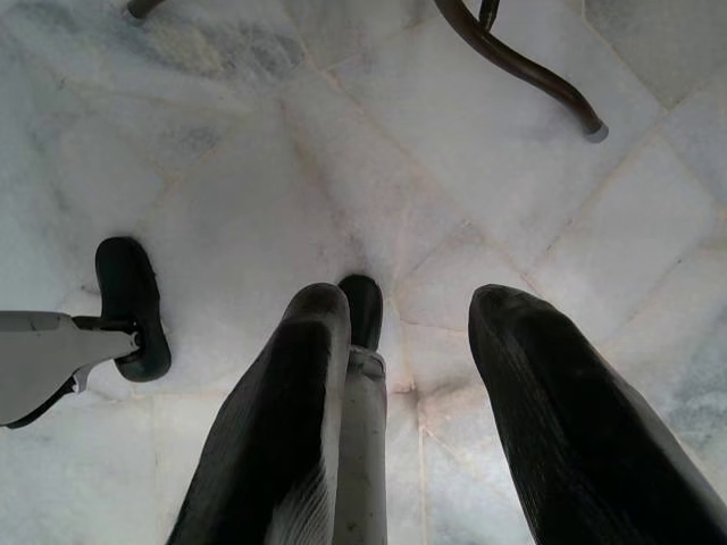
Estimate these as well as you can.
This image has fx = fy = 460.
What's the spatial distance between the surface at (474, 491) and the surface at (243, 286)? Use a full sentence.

The estimated distance from the surface at (243, 286) to the surface at (474, 491) is 430 millimetres.

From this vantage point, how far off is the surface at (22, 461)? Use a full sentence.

The surface at (22, 461) appears at a camera distance of 647 millimetres.

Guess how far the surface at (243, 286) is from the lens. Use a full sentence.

In camera coordinates, the surface at (243, 286) has a depth of 629 millimetres.

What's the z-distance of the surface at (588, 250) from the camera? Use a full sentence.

Relative to the camera, the surface at (588, 250) sits at a depth of 623 millimetres.

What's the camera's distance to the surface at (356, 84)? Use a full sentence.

The surface at (356, 84) sits 612 millimetres from the camera.

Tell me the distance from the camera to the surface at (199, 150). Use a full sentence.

The picture puts the surface at (199, 150) at a depth of 619 millimetres.

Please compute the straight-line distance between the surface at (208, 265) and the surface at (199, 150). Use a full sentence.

From the surface at (208, 265) to the surface at (199, 150) it is 155 millimetres.

